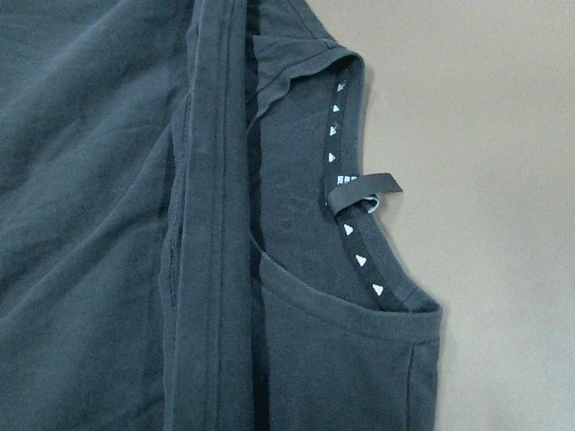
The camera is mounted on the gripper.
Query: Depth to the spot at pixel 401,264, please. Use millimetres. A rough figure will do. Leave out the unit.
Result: 246
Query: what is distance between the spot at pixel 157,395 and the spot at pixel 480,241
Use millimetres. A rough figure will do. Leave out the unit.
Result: 199
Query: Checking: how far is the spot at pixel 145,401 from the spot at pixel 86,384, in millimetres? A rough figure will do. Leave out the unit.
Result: 33
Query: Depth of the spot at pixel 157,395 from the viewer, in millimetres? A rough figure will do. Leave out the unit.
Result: 204
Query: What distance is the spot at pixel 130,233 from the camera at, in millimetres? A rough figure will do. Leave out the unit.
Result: 240
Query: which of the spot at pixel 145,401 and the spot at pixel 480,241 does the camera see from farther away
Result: spot at pixel 480,241
